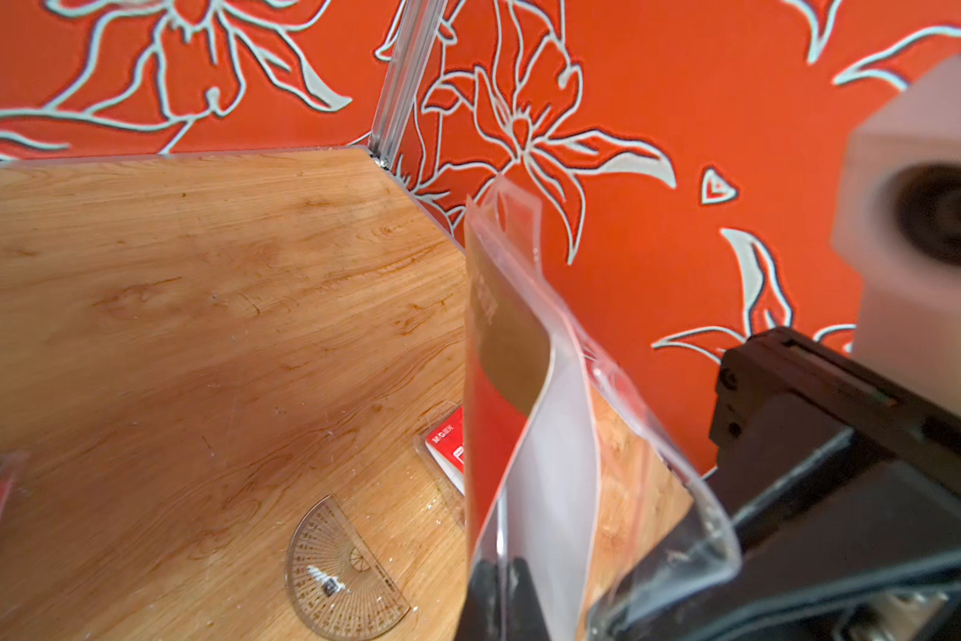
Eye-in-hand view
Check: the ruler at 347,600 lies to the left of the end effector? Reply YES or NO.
YES

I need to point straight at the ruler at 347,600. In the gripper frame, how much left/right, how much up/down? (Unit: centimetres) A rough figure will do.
10 left, 18 down

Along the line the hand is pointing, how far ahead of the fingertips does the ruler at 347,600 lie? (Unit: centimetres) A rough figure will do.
11

